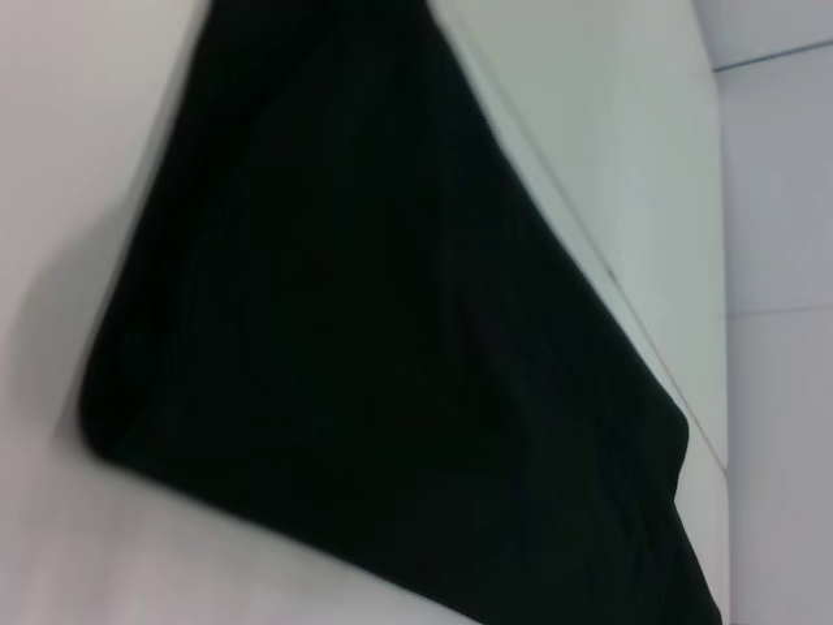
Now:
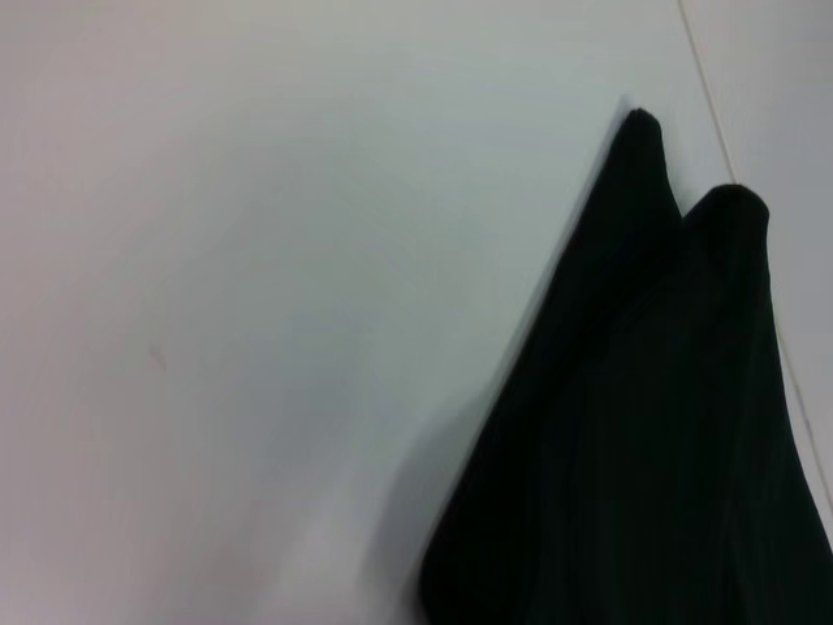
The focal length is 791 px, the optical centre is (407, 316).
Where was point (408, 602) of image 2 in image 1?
[76, 432]
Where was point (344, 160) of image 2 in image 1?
out of view
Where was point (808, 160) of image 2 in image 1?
out of view
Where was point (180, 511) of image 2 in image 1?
out of view
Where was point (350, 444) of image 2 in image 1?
out of view
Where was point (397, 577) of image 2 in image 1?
[53, 411]
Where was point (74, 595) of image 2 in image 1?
out of view
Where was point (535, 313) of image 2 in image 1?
[175, 119]
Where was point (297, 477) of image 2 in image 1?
out of view
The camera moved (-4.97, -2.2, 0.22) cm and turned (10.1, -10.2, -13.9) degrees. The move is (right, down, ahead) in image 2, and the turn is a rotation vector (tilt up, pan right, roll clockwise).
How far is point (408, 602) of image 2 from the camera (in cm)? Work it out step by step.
Same point in image 1: (76, 432)
Lens distortion: small
Corrected for the turn = (76, 432) rotated by (-10.1, 10.2, 13.9) degrees = (189, 502)
Shift in x = 189 - 408 = -219 px
Pixels from centre = 189 - 407 = -218 px
Depth = (focal length * move right - pixels from centre * move ahead) / shift = (791 * (-4.97) - (-218) * 0.22) / (-219) = (-3931.27 - (-47.96)) / (-219) = -3883.31 / (-219) = 17.7 cm
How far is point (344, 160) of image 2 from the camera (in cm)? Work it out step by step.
Same point in image 1: out of view, so can't triangulate
Estimated depth ≈ 16.5 cm
